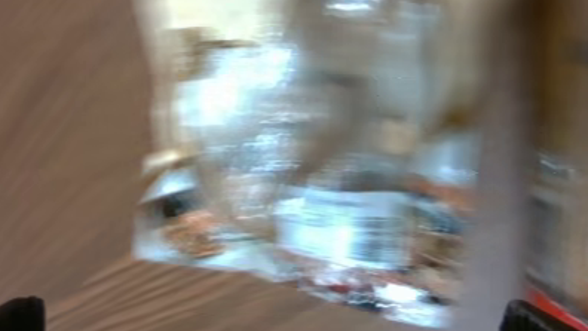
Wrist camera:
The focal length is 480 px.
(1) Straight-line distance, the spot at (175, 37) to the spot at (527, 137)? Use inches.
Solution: about 6.6 inches
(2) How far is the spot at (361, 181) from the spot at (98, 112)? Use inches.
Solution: about 5.9 inches
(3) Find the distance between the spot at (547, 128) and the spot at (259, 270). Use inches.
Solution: about 6.5 inches
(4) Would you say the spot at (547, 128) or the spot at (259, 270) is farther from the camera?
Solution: the spot at (259, 270)
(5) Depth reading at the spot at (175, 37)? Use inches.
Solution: about 9.3 inches
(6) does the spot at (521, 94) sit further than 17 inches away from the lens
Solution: no
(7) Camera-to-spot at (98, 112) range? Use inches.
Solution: about 10.5 inches
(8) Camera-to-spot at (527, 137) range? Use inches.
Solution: about 8.3 inches
